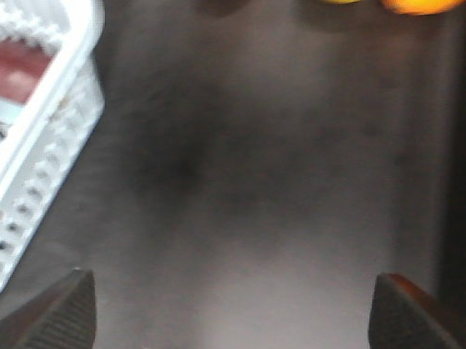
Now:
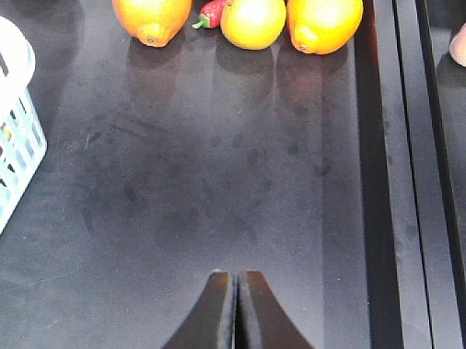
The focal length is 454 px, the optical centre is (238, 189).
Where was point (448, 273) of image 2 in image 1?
out of view
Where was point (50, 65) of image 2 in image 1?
[107, 7]
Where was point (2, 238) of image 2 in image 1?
[53, 206]
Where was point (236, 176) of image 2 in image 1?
[303, 157]
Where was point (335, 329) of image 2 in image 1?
hidden
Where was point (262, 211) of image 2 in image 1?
[329, 201]
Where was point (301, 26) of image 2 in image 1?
out of view
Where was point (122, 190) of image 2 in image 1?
[178, 162]
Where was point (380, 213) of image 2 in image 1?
out of view
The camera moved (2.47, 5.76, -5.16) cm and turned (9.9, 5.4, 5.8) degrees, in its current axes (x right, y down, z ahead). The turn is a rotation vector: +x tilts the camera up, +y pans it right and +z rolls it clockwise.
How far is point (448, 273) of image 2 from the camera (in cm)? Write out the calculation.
Same point in image 1: out of view, so can't triangulate
Estimated depth: about 41.3 cm
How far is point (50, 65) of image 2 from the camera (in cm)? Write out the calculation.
Same point in image 1: (107, 7)
Lens distortion: small
Corrected for the turn = (107, 7) rotated by (-9.9, -5.4, -5.8) degrees = (53, 104)
Disparity in y = 104 - 65 = 39 px
Pixels from centre = 104 - 189 = -85 px
Depth = (focal length * move down - pixels from centre * move ahead) / disparity = (454 * 5.76 - (-85) * (-5.16)) / 39 = (2615.04 - 438.6) / 39 = 2176.44 / 39 = 55.8 cm
